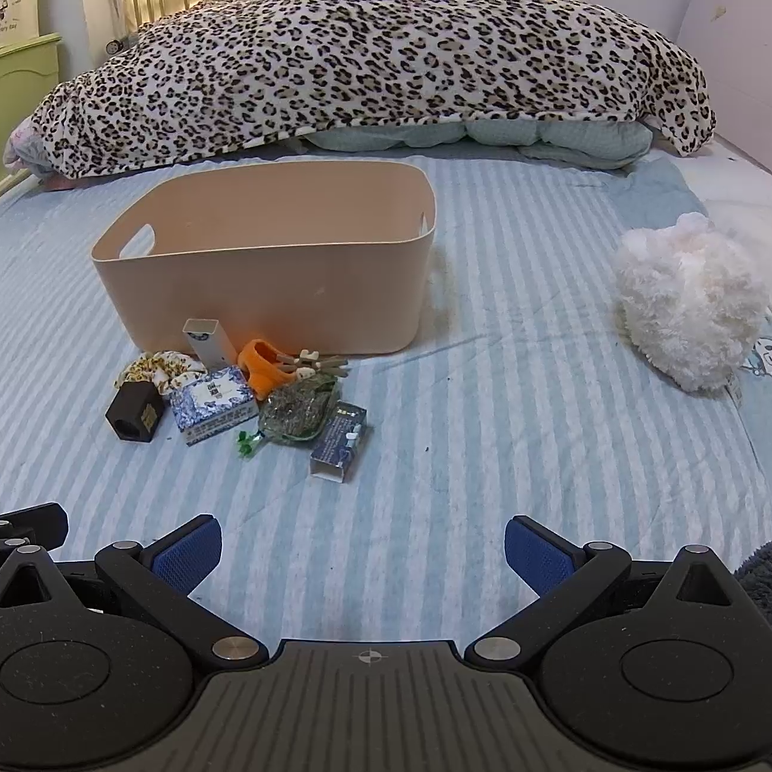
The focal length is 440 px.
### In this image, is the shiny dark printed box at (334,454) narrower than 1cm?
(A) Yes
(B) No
B

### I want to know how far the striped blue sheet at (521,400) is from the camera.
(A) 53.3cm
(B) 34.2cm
B

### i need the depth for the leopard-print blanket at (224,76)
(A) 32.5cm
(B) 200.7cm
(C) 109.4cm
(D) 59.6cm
D

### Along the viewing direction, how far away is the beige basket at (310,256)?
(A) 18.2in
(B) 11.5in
B

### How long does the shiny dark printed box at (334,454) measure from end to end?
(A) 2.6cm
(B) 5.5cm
B

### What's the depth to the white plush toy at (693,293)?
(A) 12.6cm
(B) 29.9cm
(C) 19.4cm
B

